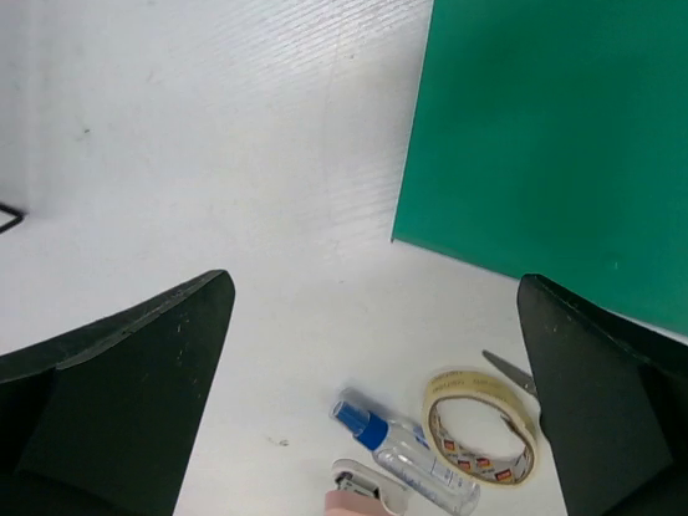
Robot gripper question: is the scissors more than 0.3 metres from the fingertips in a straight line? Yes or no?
No

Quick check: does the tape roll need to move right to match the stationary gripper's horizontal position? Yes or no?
No

